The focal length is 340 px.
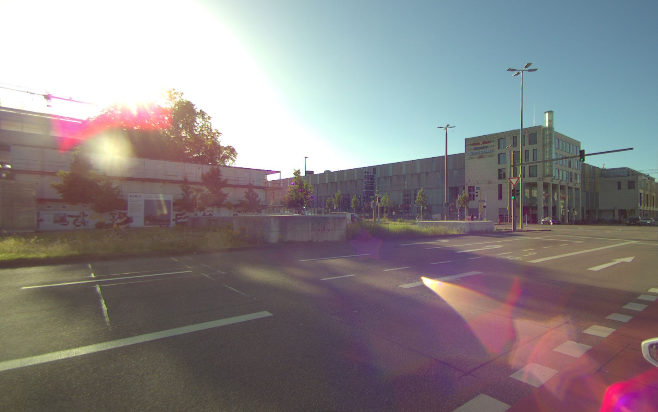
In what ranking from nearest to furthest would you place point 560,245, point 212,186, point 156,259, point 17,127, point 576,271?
point 576,271
point 156,259
point 560,245
point 212,186
point 17,127

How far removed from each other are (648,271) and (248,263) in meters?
10.3

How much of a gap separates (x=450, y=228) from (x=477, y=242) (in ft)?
22.1

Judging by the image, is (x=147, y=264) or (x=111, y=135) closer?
(x=147, y=264)

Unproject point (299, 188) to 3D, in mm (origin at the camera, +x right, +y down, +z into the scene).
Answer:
(-3311, -1916, 34196)

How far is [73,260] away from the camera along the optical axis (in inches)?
348

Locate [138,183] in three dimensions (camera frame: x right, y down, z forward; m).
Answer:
(-24.58, -3.02, 42.92)

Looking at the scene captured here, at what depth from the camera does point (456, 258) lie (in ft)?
34.8

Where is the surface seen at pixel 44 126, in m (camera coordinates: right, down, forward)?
(-56.37, -15.42, 66.18)

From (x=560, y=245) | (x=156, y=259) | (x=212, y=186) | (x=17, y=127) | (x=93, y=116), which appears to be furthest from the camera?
(x=17, y=127)

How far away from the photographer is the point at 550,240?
17.0 meters

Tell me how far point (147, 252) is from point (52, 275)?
3154 mm

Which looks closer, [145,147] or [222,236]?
[222,236]

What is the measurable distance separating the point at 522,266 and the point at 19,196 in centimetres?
3660

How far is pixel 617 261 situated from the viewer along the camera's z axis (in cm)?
1033

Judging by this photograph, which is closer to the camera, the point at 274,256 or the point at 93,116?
the point at 274,256

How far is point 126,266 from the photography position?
8137mm

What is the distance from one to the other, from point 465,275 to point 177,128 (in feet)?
173

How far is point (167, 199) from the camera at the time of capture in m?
43.4

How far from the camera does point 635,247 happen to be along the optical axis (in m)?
14.3

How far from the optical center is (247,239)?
13700 millimetres

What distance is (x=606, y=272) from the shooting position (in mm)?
8526

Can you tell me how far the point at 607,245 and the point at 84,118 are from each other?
2971 inches
